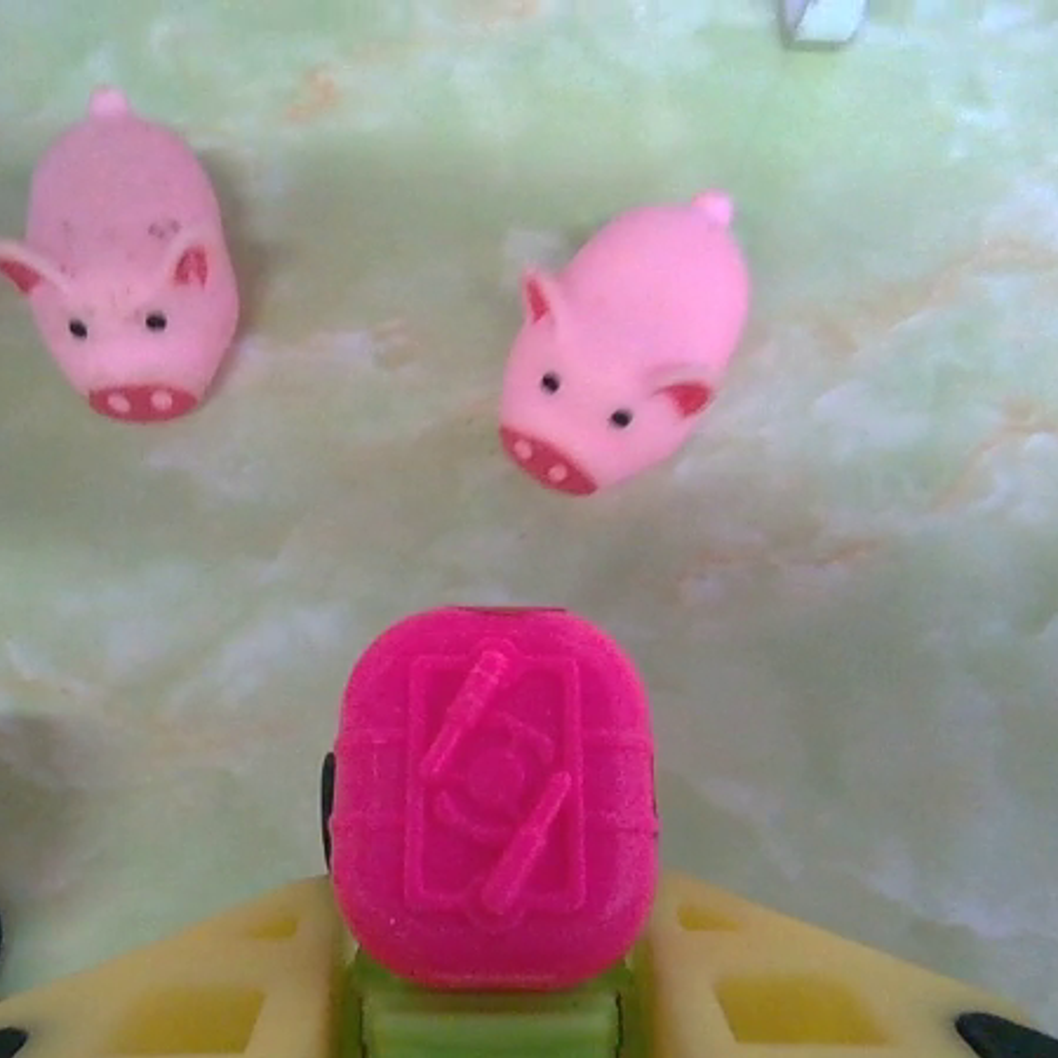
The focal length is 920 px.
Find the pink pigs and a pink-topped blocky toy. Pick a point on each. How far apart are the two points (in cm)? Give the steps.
Pink pigs: pixel (624, 339), depth ≈ 13.1 cm
Pink-topped blocky toy: pixel (497, 824), depth ≈ 6.7 cm
Offset across the image ≈ 5.5 cm
Depth offset = 13.1 - 6.7 = 6.4 cm
Total distance = √(offset across the image² + depth offset²) = √(5.5² + 6.4²) = 8.4 cm
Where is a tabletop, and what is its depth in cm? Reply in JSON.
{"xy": [936, 612], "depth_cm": 14.6}
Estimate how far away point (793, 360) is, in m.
0.16
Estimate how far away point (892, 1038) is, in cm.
6.1
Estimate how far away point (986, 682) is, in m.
0.14
